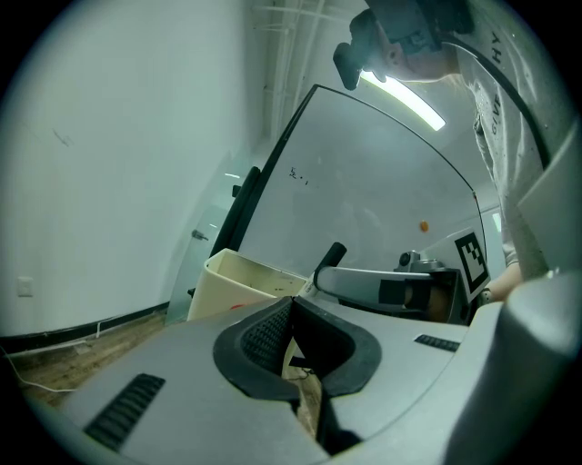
real distance the spot at pixel (345, 222) to the spot at pixel (261, 173) (cm): 20.2
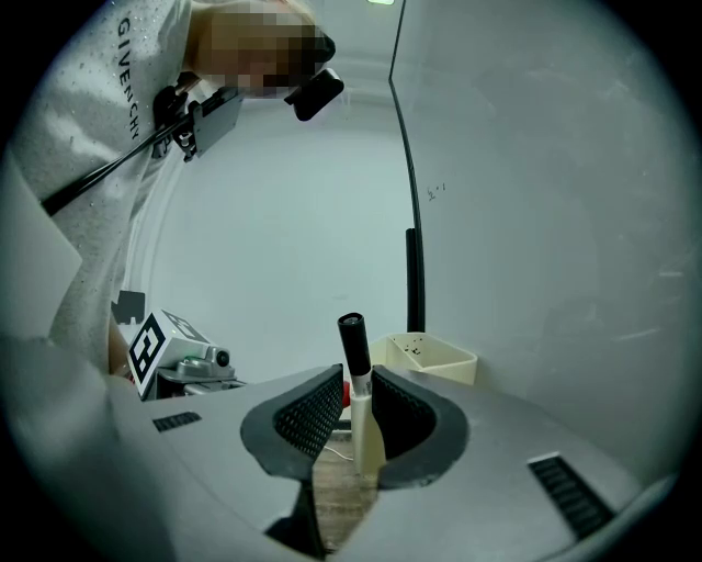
real distance the spot at pixel (471, 308) to the spot at pixel (504, 318) (cm): 3.9
